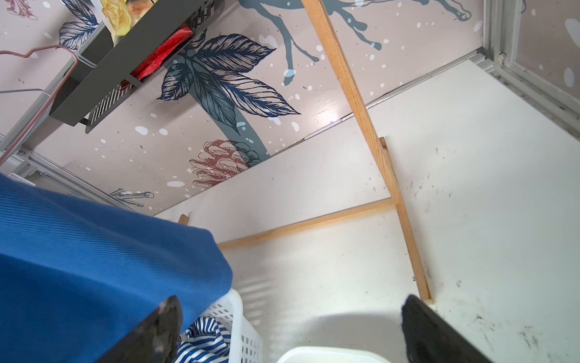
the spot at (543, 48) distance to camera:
38 centimeters
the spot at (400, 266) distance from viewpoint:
31 centimeters
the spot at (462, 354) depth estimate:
6 centimeters
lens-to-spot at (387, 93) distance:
56 centimeters
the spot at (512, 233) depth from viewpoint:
26 centimeters
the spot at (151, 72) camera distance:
37 centimeters
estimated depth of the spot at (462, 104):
40 centimeters
